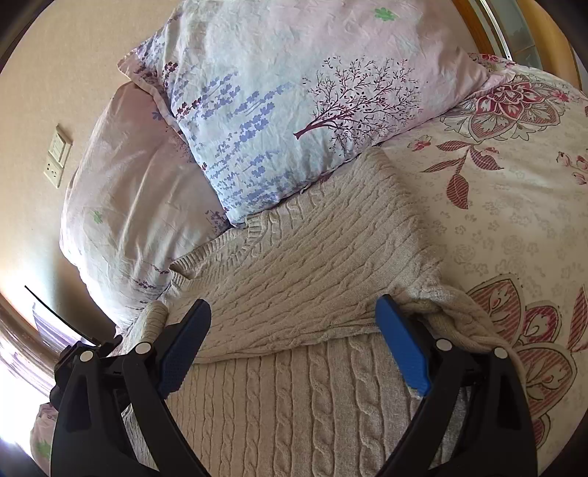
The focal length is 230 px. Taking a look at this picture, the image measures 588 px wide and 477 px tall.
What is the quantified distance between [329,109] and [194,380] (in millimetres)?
299

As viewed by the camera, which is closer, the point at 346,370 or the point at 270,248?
the point at 346,370

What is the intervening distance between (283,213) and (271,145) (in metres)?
0.08

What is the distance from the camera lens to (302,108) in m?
0.20

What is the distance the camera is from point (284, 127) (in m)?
0.21

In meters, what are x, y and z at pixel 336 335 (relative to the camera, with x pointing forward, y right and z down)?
(0.123, 0.025, 0.057)

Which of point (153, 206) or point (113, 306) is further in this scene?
point (113, 306)

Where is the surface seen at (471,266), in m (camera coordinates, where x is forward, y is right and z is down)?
(0.097, 0.100, 0.016)

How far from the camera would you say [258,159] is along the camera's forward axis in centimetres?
24.0

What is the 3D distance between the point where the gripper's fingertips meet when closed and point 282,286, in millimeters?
57

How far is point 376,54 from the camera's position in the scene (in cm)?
15.5

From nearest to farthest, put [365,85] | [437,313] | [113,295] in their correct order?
1. [437,313]
2. [365,85]
3. [113,295]

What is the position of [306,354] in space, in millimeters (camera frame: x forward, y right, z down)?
(128, 8, 73)

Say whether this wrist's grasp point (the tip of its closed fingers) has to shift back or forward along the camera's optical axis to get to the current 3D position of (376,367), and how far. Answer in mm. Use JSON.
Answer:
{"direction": "back", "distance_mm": 34}

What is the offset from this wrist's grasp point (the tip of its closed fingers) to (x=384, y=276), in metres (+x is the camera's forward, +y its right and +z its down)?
(-0.010, 0.050, -0.015)

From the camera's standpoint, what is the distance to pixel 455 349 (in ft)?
0.20

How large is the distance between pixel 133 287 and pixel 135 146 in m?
0.26

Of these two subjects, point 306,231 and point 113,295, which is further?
point 113,295

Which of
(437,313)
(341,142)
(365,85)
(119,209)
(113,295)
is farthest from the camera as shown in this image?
(113,295)

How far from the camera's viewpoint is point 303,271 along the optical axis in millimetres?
178

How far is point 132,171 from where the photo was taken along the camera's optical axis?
0.27 meters

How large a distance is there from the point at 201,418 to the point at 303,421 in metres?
0.11

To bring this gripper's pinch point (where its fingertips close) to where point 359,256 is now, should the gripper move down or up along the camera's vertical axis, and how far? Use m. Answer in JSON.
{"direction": "up", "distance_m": 0.025}

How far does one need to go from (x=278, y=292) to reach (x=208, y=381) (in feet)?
0.35

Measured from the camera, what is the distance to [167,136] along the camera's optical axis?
27.8 cm

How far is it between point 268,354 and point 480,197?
18.7cm

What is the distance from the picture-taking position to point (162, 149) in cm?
28.2
